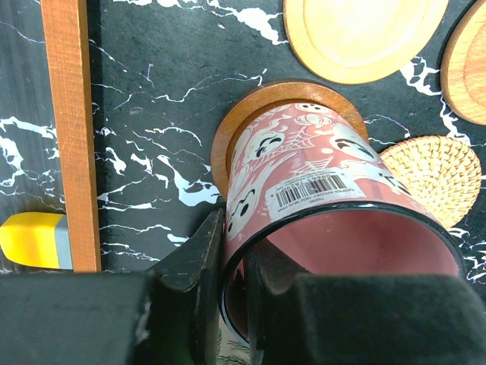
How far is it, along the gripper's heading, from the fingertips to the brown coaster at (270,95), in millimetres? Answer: Roughly 79 mm ahead of the tips.
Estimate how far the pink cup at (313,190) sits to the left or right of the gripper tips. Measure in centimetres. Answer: Maybe 2.6 cm to the right.
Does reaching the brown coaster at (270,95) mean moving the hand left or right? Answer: My answer: right.
